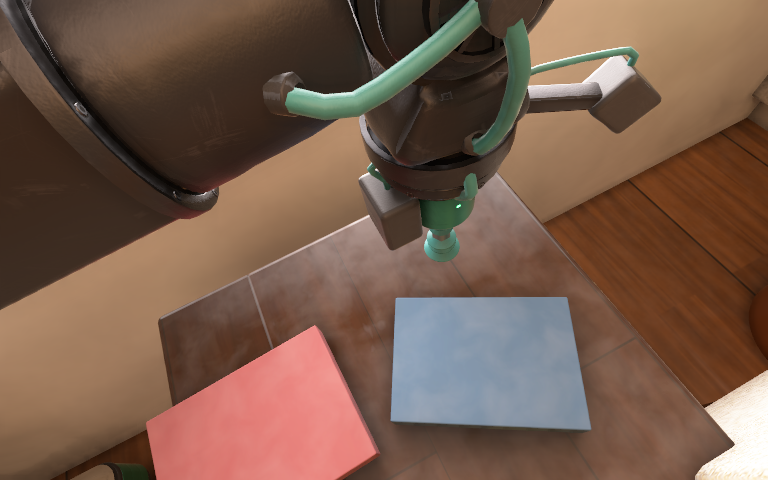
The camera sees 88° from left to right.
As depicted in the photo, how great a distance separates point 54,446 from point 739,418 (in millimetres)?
1484

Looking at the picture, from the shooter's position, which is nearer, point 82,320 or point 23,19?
point 23,19

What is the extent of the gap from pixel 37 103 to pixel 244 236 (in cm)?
72.1

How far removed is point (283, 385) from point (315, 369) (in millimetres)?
40

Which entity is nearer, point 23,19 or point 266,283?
point 23,19

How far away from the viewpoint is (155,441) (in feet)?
1.463

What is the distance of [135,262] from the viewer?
27.52 inches

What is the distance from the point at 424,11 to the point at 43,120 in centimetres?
9.1

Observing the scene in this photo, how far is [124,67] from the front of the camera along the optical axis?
0.086 meters

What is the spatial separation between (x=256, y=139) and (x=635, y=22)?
971mm

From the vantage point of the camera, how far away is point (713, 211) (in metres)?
1.347

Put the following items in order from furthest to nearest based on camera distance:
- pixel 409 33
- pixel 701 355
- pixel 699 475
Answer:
pixel 701 355 → pixel 699 475 → pixel 409 33

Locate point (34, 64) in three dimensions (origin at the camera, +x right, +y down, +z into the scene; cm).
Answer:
(-6.9, -3.5, 7.9)

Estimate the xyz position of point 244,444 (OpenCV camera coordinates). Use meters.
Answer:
(-0.151, 0.221, 0.431)

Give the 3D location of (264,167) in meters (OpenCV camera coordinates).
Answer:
(-0.199, -0.121, 0.665)

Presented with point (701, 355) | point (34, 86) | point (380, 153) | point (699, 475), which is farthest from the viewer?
point (701, 355)

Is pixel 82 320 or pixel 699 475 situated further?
pixel 82 320

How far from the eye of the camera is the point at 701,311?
3.922 ft

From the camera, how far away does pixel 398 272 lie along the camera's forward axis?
539 mm

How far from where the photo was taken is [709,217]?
1.339 meters

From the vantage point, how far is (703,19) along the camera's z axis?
900 mm

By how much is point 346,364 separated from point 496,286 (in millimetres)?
212

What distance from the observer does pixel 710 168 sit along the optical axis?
1.430m
